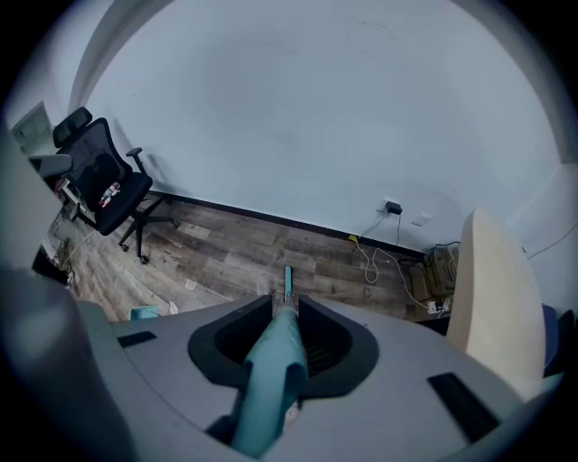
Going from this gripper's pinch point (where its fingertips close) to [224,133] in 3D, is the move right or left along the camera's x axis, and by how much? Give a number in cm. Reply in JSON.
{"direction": "left", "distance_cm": 29.6}

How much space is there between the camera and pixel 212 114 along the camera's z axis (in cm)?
46.0

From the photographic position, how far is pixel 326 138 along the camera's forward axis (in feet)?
1.55

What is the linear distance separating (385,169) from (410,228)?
0.49m

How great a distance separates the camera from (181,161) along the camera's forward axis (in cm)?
72.8

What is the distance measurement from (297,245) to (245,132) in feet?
2.36

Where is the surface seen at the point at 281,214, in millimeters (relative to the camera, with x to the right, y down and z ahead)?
(-49, -103, 941)

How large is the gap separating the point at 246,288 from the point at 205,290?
261 millimetres

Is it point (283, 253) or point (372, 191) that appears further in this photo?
point (283, 253)

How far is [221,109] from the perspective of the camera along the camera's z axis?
442 mm

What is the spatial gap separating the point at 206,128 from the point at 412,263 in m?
1.60

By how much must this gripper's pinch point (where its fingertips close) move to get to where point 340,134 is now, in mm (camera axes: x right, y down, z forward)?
(208, -414, 338)

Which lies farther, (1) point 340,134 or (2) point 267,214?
(2) point 267,214

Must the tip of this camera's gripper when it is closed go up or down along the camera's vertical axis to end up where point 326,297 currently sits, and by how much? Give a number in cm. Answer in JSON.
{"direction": "down", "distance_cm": 34.3}

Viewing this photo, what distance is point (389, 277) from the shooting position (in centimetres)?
78.7

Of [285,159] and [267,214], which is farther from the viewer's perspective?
[267,214]

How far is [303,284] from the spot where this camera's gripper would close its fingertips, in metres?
0.73

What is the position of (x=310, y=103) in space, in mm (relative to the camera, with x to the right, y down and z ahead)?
(77, -444, 379)

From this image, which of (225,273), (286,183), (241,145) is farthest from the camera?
(225,273)

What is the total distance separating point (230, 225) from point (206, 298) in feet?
1.76

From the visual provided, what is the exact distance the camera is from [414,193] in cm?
52.5

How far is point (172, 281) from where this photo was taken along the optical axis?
0.73 meters

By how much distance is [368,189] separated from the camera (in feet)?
1.97

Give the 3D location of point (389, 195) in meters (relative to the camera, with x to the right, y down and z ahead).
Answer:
(0.508, -0.170, 0.585)

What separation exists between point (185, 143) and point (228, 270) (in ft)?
2.68

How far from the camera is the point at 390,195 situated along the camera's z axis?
58.4 centimetres

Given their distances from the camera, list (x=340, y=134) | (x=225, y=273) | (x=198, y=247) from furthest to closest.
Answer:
(x=198, y=247) > (x=225, y=273) > (x=340, y=134)
